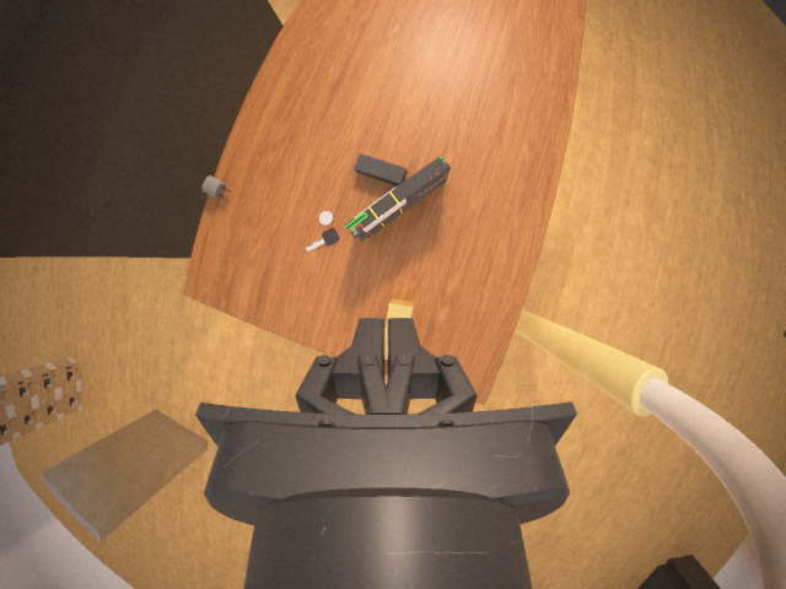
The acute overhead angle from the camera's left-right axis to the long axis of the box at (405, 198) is 36 degrees.
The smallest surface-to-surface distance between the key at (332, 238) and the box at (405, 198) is 2.6 cm.
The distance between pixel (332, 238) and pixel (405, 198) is 13.5 cm.
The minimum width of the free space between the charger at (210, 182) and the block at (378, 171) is 20.4 cm.
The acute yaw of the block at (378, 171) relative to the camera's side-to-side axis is 21 degrees.
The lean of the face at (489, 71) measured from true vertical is 90 degrees.
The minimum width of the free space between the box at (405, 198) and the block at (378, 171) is 1.2 cm.
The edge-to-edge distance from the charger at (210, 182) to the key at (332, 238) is 16.1 cm.
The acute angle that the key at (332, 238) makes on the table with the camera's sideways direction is 26 degrees.
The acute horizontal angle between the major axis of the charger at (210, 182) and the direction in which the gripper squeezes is 29 degrees.
